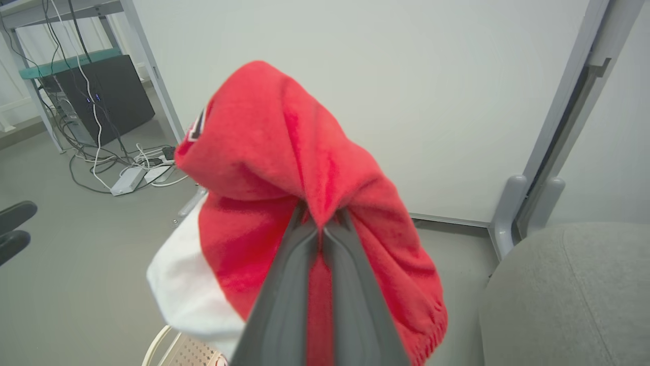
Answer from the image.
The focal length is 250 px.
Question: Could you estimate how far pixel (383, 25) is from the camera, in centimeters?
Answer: roughly 48 centimeters

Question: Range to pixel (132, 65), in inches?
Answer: roughly 64 inches

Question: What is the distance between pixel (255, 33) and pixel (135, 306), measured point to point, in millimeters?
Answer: roughly 755 millimeters

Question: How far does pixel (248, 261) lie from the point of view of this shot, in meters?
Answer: roughly 0.10 meters

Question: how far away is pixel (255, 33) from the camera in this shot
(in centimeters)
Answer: roughly 56 centimeters

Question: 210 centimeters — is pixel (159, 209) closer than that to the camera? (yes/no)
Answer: yes

